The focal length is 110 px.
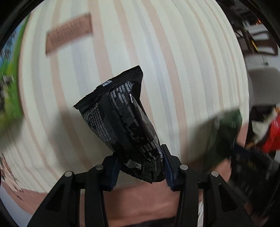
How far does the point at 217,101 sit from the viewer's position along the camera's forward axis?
114 millimetres

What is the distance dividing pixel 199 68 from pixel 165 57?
0.043 m

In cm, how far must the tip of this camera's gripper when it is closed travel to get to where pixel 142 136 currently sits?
6.0

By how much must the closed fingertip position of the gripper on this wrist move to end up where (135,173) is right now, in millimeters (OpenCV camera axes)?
(-5, 18, -37)

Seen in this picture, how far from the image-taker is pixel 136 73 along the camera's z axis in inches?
2.52

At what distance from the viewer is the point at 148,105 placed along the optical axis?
3.82 inches

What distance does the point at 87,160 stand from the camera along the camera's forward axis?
98mm

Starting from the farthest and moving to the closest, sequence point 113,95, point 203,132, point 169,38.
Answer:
point 203,132
point 169,38
point 113,95

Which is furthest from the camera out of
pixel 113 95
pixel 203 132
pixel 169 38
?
pixel 203 132

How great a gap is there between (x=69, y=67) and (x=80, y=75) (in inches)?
0.65

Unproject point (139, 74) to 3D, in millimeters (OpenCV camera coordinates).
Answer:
(-1, -28, 64)

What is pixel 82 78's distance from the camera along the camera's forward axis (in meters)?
0.079

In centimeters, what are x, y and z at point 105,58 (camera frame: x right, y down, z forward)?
(-3.1, -5.2, 8.0)

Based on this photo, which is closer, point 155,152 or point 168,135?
point 155,152

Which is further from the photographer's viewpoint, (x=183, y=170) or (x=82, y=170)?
(x=82, y=170)

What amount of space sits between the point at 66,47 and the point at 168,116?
12.5 cm

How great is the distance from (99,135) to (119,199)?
11.0cm

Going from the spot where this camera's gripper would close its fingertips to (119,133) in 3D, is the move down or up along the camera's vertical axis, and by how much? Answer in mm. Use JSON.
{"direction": "up", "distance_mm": 24}

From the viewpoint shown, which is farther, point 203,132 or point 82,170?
point 203,132

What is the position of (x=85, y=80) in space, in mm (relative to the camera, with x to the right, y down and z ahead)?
(-48, -34, 80)

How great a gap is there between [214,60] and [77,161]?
8.13 inches

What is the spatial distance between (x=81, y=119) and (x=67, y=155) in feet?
0.149

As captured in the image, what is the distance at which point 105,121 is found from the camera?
72mm

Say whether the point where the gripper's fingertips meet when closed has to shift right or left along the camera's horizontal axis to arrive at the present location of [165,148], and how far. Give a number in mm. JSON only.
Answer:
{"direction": "right", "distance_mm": 24}

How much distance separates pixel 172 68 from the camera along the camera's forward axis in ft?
0.306

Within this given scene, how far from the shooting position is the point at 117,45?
0.257 feet

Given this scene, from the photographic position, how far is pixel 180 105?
0.103 m
